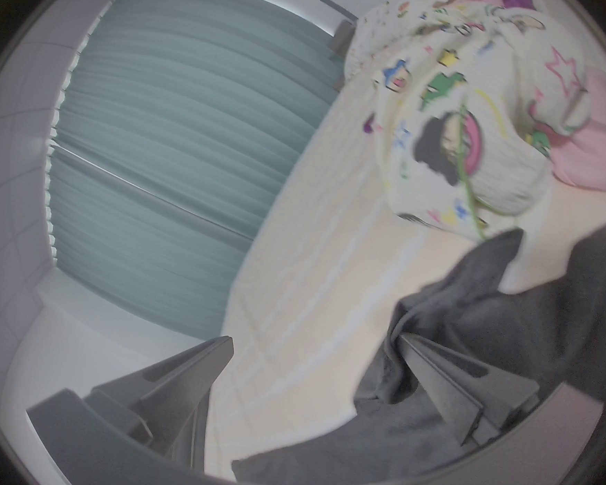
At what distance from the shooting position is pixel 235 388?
14.85 inches

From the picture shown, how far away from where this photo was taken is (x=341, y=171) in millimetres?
346

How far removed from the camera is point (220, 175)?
1225 mm

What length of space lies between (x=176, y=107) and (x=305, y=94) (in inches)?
36.21

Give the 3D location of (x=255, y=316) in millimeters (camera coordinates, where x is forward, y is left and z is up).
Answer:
(459, 130, -199)

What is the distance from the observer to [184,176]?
1.17 metres

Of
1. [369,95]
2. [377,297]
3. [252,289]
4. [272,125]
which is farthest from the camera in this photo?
[272,125]

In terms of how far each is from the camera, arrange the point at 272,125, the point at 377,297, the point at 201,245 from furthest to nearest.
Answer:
the point at 201,245 > the point at 272,125 > the point at 377,297

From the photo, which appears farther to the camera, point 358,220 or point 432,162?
point 358,220

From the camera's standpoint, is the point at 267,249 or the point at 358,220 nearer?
the point at 358,220

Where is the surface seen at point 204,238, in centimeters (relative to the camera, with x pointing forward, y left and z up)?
(143.2, 84.3, 4.1)

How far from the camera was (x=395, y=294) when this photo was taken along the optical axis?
13.6cm

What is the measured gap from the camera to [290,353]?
0.781 ft

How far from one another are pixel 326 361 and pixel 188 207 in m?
1.50

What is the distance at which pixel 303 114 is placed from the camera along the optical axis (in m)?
1.13

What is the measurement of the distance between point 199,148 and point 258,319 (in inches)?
50.05

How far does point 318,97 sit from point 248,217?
3.442 ft

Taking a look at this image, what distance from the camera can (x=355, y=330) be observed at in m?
0.16

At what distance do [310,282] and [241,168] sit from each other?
1.22 m

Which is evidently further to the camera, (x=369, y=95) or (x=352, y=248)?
(x=369, y=95)

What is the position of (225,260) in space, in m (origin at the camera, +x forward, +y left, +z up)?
(1.557, 0.706, -0.159)

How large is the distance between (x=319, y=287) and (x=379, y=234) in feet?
0.37

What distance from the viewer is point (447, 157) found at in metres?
0.07
